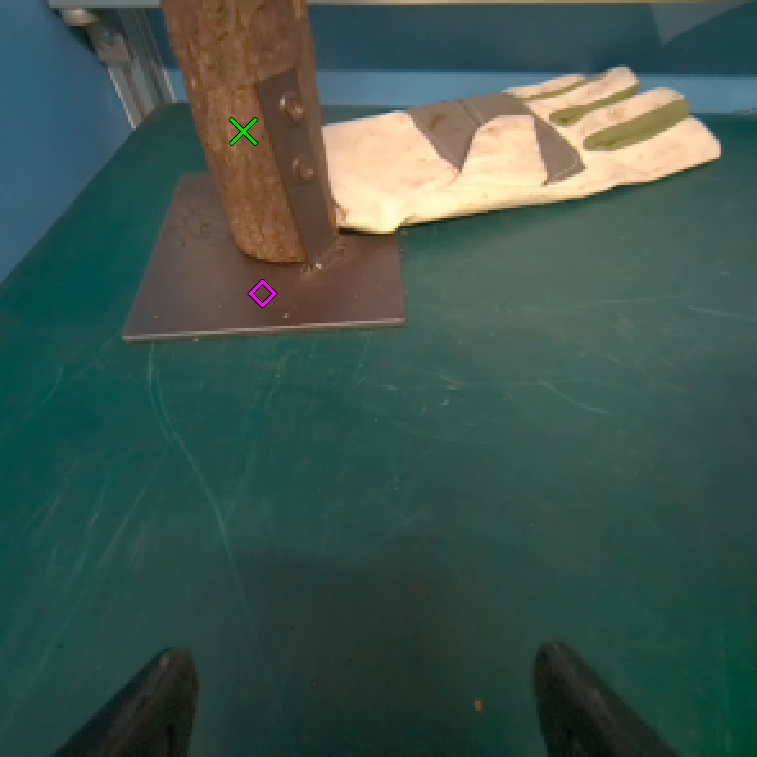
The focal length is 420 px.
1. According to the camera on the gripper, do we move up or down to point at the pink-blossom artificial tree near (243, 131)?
up
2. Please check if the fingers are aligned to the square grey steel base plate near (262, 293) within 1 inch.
nope
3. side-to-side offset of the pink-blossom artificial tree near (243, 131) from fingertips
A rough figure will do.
left by 2 inches
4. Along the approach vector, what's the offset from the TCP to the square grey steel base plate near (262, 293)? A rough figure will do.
6 inches
